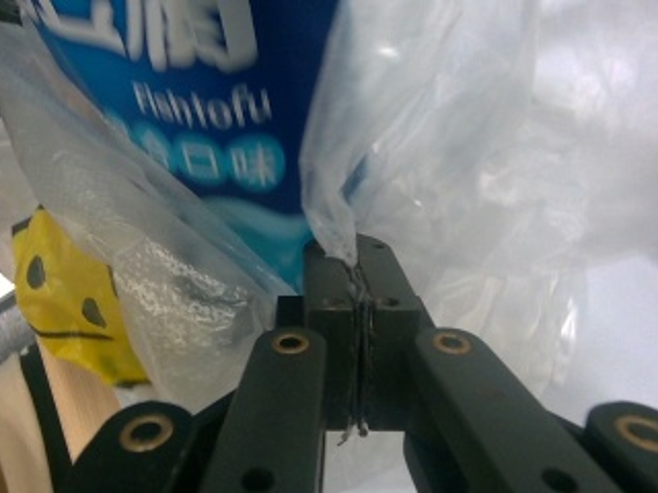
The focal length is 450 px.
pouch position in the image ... [210, 93]
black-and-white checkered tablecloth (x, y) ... Can't see any black-and-white checkered tablecloth.
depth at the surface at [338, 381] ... 80 millimetres.
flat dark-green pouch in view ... No.
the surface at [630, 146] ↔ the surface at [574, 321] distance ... 96 millimetres.
